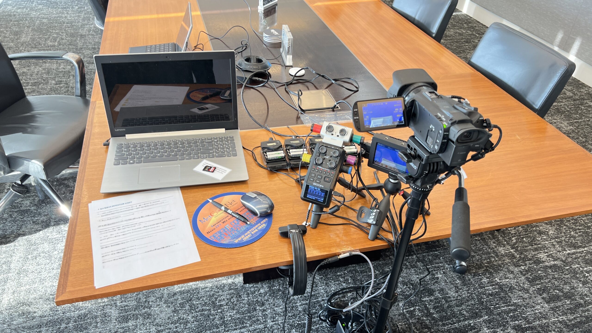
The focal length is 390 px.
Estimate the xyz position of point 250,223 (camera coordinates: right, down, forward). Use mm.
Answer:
(-125, 156, 1078)

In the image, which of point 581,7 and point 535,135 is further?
point 581,7

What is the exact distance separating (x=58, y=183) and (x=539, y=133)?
7.40ft

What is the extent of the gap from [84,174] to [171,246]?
0.41 m

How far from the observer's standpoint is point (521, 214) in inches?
46.1

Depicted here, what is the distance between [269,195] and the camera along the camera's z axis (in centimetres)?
117

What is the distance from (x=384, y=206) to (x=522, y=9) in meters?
3.51

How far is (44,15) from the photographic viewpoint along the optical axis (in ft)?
12.3

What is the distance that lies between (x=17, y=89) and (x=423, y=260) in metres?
2.03

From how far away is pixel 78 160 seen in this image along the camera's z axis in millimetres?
1917

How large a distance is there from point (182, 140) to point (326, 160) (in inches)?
20.5

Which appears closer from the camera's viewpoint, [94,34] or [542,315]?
[542,315]

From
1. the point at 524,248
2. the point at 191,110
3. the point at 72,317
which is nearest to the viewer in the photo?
the point at 191,110

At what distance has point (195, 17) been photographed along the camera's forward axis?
2.17 metres

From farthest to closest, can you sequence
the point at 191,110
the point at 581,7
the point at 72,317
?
the point at 581,7 → the point at 72,317 → the point at 191,110

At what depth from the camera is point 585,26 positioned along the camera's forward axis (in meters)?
3.06

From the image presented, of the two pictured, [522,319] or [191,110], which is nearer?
[191,110]

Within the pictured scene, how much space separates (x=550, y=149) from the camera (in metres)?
1.44

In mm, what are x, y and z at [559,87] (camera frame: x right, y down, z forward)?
(1039, -312, 1556)

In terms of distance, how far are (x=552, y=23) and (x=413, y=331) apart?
3.09m

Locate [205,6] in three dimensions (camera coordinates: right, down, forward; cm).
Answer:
(-53, -93, 230)

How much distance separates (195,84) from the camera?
4.02 feet

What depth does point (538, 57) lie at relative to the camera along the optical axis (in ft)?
5.33
